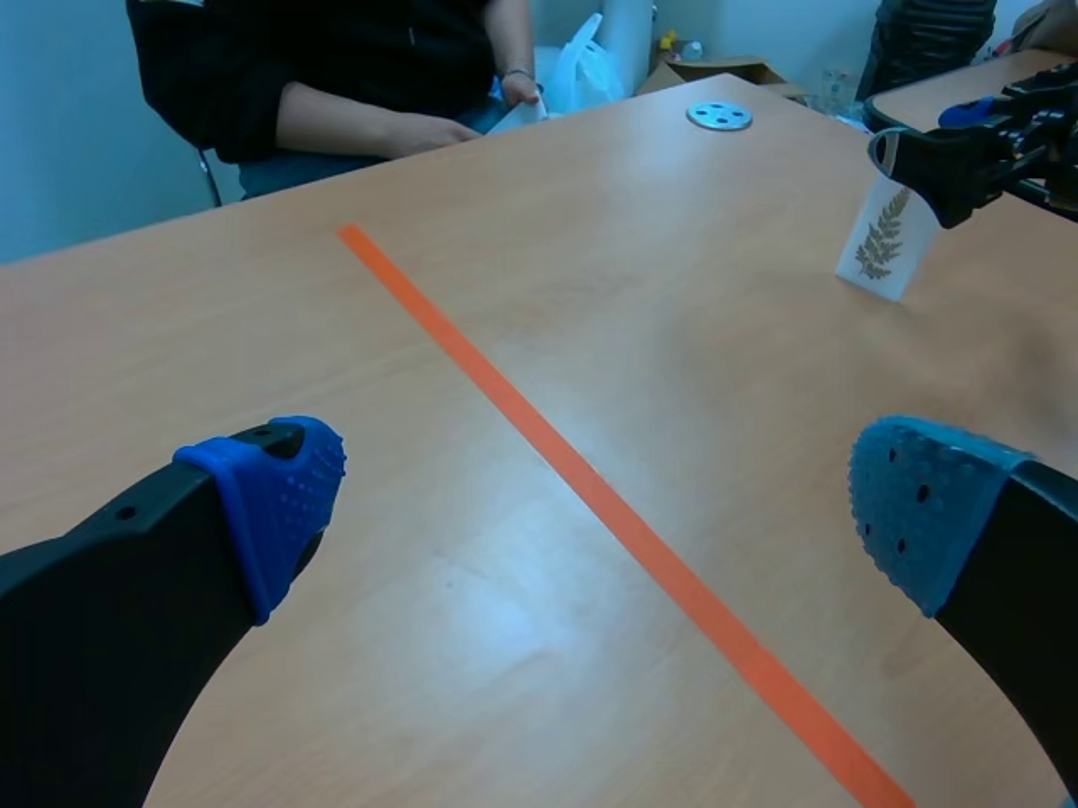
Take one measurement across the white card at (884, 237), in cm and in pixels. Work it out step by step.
Physical size: about 5.9 cm
Edges: (854, 222), (923, 257)
Apparent size = sqrt((923 - 854)^2 + (257 - 222)^2) = 77 px
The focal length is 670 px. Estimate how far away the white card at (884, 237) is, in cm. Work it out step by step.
Distance = focal length * physical size / apparent size = 670 * 5.9 / 77 = 51.3 cm
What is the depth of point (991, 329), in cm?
52.1
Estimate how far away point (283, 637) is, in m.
0.322
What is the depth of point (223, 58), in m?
0.756
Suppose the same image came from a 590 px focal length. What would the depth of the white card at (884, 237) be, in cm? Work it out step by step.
Distance = focal length * physical size / apparent size = 590 * 5.9 / 77 = 45.2 cm
